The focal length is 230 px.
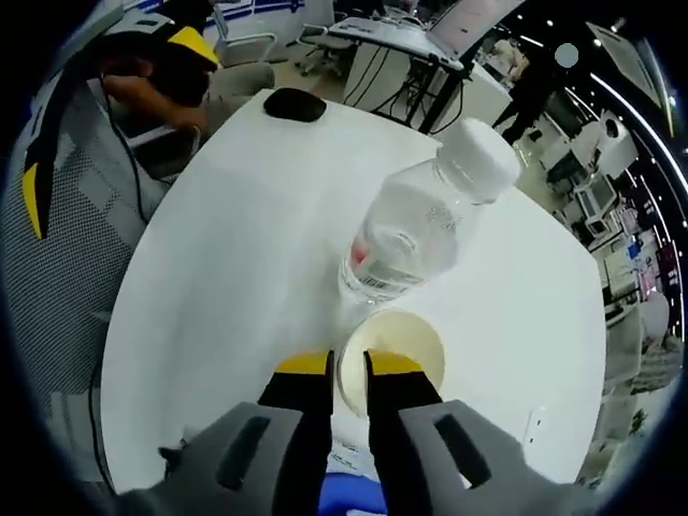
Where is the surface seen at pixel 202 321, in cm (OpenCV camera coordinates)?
(-13.3, 6.2, 17.0)

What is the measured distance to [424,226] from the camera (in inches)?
3.94

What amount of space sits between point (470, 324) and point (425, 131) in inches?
25.32

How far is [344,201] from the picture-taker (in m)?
0.260

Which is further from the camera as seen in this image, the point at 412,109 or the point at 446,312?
the point at 412,109

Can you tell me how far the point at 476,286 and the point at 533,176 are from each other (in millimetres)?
3216

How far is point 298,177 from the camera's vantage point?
25.8cm

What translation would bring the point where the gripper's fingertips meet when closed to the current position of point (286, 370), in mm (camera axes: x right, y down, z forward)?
(-38, -5, -41)

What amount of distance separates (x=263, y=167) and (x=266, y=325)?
186 millimetres

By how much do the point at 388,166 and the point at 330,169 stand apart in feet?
0.284

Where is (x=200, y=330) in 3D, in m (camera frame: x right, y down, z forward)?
(-0.134, 0.069, 0.167)

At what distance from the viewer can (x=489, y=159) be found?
0.064 metres

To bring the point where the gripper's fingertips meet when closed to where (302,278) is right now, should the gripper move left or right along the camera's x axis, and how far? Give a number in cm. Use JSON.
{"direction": "left", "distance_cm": 5.5}

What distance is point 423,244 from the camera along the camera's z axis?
0.107 meters

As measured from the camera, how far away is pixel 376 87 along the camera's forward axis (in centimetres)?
135.7

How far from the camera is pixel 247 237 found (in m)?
0.214

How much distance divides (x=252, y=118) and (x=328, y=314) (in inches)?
12.17

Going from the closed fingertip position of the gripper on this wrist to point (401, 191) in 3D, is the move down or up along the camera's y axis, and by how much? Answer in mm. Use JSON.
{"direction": "up", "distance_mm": 85}

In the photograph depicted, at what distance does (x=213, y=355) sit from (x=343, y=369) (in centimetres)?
12.9

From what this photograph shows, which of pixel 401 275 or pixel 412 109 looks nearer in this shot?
pixel 401 275

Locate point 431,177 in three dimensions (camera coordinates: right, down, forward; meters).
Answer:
(0.035, -0.032, 0.087)

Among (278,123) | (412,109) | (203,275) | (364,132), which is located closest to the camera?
(203,275)

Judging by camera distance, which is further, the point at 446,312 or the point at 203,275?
the point at 446,312

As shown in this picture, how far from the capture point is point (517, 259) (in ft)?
1.002

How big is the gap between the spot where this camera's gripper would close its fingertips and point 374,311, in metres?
0.089

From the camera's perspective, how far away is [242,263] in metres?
0.202

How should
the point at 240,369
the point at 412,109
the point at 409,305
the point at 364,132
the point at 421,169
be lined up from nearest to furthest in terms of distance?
the point at 421,169
the point at 240,369
the point at 409,305
the point at 364,132
the point at 412,109
